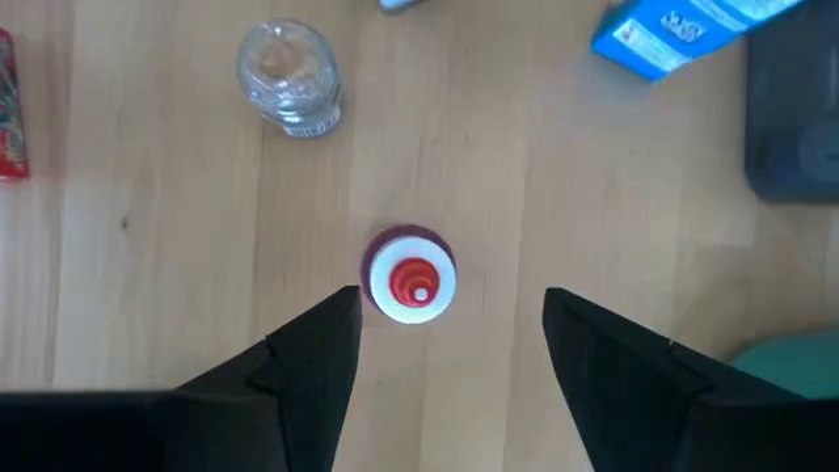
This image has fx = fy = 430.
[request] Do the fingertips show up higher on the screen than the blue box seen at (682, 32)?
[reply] No
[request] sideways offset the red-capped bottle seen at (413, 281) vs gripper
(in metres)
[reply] Left: 0.012 m
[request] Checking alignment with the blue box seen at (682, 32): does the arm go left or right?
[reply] Right
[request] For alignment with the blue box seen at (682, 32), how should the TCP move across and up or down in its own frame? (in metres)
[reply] Right: 0.105 m and up: 0.073 m
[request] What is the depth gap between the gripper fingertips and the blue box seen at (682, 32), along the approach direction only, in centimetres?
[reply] About 11.0 cm
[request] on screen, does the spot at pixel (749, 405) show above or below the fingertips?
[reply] Below
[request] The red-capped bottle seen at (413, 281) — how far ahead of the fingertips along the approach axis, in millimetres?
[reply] About 21 mm
